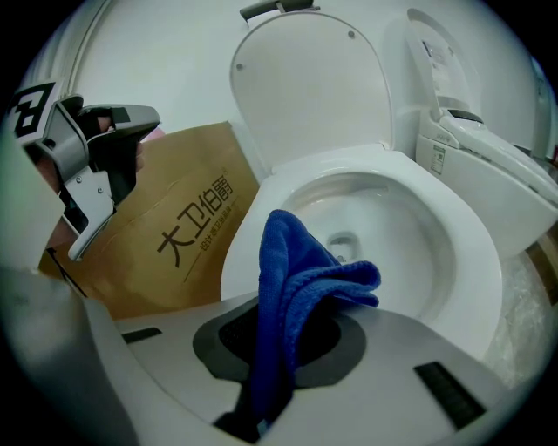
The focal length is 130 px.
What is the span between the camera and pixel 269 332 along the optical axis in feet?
0.235

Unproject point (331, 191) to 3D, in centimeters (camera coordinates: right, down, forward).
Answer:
(13.2, -8.9, 33.3)

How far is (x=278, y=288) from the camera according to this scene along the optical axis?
8.0 centimetres

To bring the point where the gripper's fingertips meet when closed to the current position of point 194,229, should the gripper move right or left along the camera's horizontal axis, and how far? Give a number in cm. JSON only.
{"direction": "left", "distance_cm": 22.7}

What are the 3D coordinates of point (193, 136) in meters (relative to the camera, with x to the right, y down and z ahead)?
(-0.289, -0.290, 0.335)

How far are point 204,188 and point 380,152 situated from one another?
49.1cm

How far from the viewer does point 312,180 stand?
28.2cm

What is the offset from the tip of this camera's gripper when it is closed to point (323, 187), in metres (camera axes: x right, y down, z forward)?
(0.110, -0.147, 0.213)

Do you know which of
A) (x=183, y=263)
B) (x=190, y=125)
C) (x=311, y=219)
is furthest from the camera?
(x=190, y=125)

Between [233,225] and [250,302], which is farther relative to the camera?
[233,225]

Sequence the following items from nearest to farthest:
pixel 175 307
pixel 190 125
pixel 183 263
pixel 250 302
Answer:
pixel 250 302 < pixel 175 307 < pixel 183 263 < pixel 190 125

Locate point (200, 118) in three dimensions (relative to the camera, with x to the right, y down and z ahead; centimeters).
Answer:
(-42.7, -56.1, 51.3)

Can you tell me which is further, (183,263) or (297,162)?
(297,162)

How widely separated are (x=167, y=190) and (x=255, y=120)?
10.92 inches

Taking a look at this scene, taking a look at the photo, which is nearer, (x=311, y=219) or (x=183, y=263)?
(x=183, y=263)

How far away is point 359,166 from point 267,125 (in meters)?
0.240

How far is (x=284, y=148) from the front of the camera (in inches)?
12.32

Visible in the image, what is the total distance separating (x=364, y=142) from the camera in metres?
0.264

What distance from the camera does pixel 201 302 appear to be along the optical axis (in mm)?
279

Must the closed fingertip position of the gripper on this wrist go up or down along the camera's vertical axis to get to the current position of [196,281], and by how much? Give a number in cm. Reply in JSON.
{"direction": "down", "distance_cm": 9.2}

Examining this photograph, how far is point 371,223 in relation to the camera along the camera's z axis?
304 mm

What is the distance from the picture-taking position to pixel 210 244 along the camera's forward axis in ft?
1.163

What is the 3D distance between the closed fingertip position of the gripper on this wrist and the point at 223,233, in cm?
35.8

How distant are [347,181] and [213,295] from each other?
47.0cm

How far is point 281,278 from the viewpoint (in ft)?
0.276

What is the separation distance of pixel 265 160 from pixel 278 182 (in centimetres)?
9.1

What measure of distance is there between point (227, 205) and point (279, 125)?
312 millimetres
